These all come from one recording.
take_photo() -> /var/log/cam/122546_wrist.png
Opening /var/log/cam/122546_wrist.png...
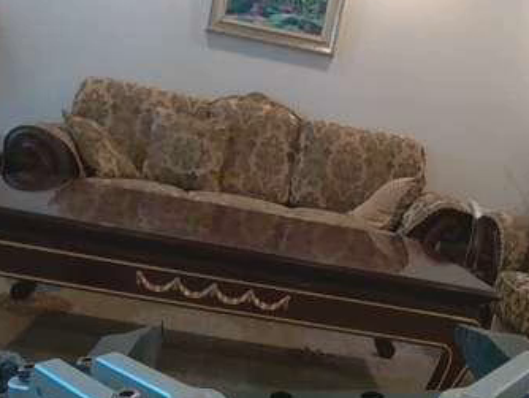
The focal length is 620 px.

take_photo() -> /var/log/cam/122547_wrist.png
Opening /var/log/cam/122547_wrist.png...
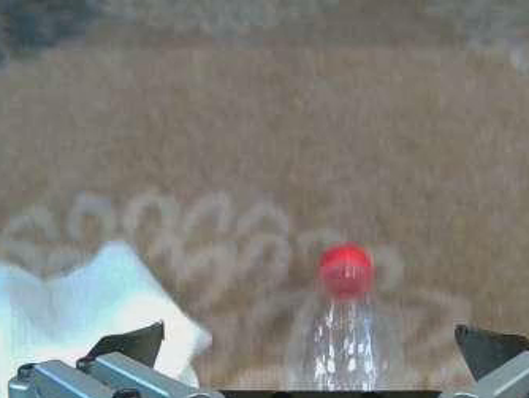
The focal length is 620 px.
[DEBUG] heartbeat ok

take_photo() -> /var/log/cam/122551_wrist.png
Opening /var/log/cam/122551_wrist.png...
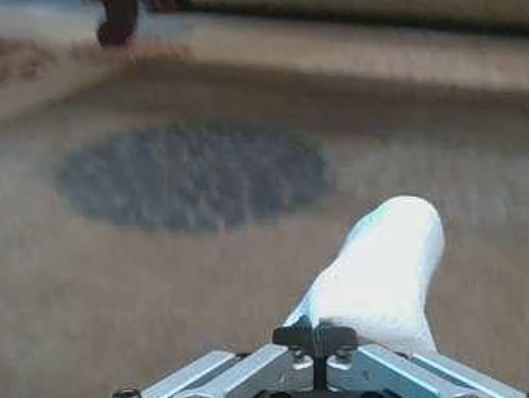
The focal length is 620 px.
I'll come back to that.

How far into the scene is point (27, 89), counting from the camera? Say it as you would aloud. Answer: one hundred seventeen centimetres
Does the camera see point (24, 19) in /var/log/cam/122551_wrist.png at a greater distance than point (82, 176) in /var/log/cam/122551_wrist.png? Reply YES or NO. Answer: YES
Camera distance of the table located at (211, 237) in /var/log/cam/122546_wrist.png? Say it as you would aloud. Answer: one hundred ninety centimetres
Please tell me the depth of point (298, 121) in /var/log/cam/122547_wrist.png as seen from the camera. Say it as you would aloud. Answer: fifty-six centimetres
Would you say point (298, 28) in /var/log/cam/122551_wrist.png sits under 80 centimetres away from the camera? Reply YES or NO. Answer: NO
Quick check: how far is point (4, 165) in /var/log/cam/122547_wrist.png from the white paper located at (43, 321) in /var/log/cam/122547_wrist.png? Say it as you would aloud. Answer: nineteen centimetres
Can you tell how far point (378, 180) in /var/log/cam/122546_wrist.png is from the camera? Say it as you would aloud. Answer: three hundred fifty-nine centimetres
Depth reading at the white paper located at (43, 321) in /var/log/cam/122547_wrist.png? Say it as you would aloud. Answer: thirty-six centimetres
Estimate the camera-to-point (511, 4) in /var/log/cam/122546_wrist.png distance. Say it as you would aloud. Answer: three hundred eighty-four centimetres
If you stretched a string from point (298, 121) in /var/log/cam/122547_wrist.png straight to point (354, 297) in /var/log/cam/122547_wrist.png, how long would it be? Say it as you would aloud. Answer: twenty-one centimetres
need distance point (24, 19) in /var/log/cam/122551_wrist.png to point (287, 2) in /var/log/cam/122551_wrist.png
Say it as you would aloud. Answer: seventy-six centimetres
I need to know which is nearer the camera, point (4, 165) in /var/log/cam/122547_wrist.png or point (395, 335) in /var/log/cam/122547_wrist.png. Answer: point (395, 335) in /var/log/cam/122547_wrist.png
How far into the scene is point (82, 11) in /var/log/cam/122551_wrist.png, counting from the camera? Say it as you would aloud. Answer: one hundred ninety-four centimetres
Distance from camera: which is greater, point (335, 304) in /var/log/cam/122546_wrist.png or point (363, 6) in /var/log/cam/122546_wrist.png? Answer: point (363, 6) in /var/log/cam/122546_wrist.png
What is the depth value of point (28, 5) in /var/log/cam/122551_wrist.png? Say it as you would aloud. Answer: two hundred three centimetres
